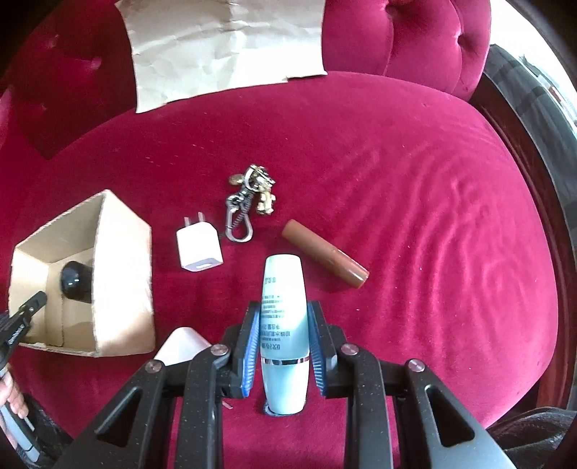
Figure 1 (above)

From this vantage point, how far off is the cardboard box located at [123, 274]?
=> 0.125 meters
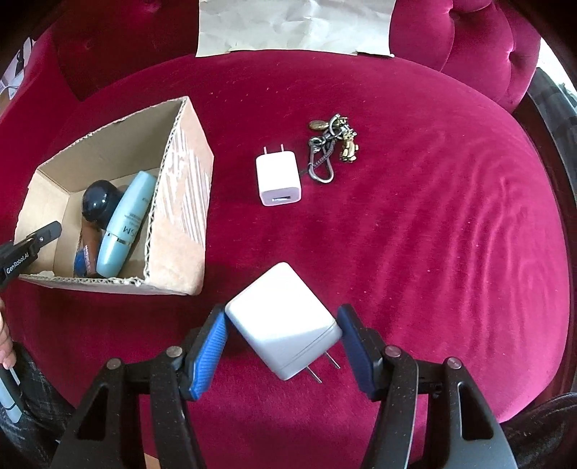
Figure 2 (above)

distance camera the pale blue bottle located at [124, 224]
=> 0.121 meters
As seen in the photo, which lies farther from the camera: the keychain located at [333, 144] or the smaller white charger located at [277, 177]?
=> The keychain
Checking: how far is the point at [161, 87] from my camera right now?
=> 0.213 meters
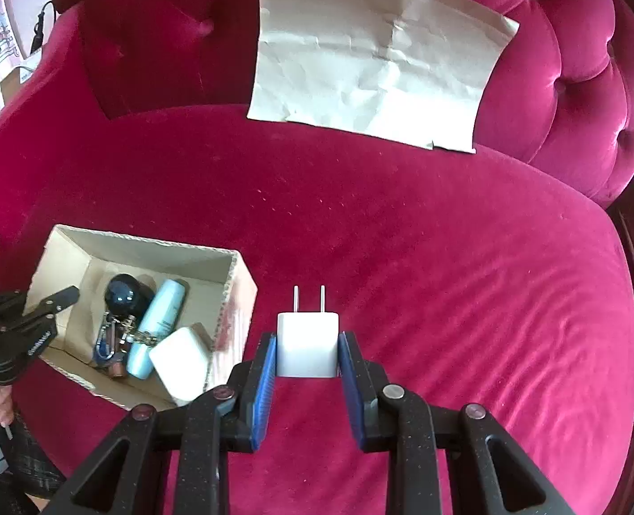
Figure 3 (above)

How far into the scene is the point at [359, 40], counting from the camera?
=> 0.257 meters
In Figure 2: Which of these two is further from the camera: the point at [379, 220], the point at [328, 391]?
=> The point at [379, 220]
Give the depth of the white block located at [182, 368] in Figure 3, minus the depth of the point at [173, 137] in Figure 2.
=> 0.074 meters
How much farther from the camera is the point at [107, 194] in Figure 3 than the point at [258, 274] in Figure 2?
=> 0.128 meters
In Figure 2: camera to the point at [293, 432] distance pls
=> 0.119 meters
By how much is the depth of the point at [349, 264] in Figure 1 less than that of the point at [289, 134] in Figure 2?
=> 0.031 meters
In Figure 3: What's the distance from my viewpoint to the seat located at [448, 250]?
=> 0.249 meters
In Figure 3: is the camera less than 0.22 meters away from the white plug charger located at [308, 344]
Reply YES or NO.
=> YES
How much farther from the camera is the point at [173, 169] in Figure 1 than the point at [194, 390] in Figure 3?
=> 0.034 meters
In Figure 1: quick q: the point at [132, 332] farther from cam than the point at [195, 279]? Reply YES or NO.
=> NO
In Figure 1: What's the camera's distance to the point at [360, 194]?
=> 0.177 meters
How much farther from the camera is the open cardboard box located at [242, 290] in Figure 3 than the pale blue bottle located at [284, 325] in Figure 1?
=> 0.082 meters
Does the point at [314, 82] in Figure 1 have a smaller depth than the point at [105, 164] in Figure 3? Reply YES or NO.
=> YES
